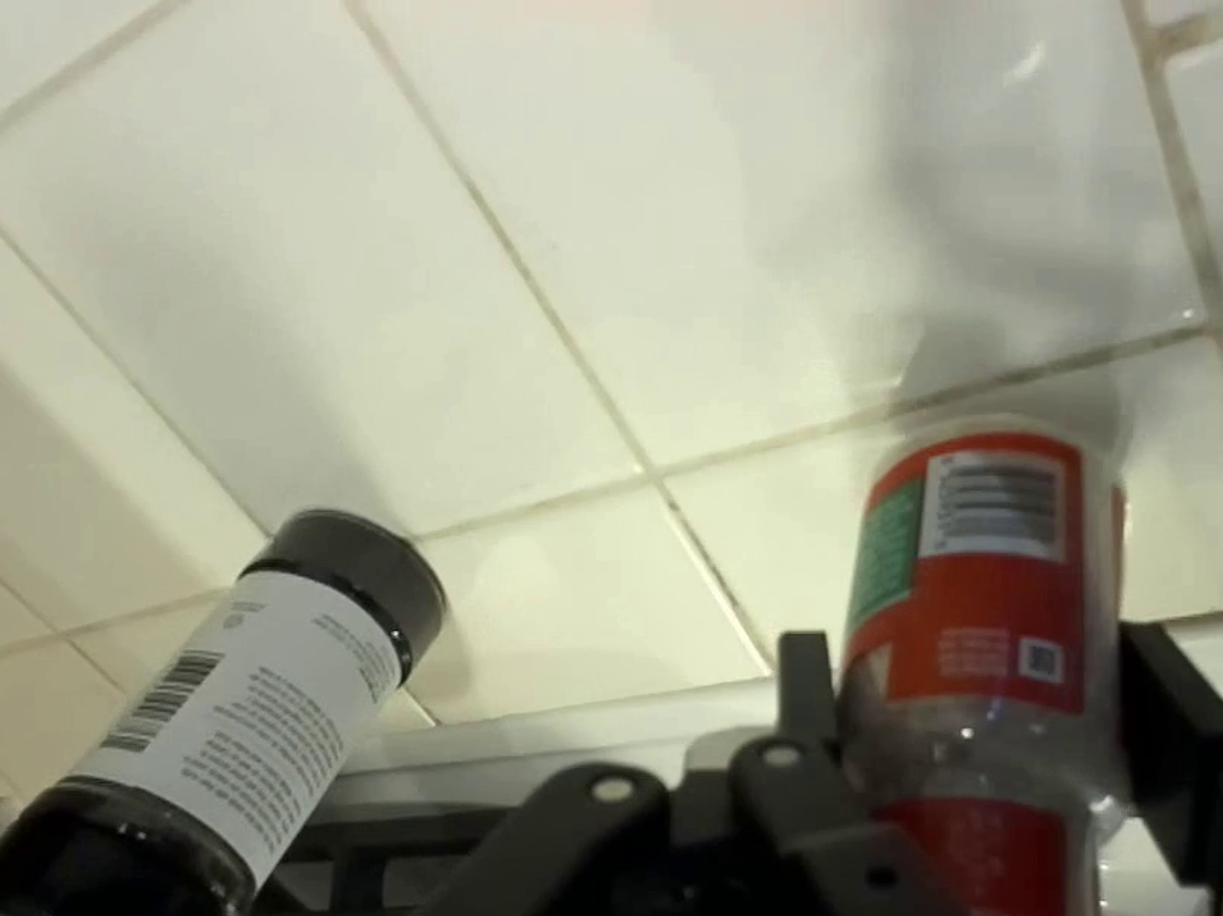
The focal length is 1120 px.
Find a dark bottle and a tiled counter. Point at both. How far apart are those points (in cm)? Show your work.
Dark bottle: pixel (195, 747), depth ≈ 21.8 cm
Tiled counter: pixel (523, 444), depth ≈ 23.8 cm
Difference in the image plane ≈ 8.5 cm
Depth difference = 23.8 - 21.8 = 2.0 cm
Straight-line distance = √(difference in the image plane² + depth difference²) = √(8.5² + 2.0²) = 8.7 cm
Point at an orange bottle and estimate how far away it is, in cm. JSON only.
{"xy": [973, 610], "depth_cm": 14.6}
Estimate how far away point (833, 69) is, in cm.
17.1
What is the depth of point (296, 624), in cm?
24.4
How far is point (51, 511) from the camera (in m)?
0.300
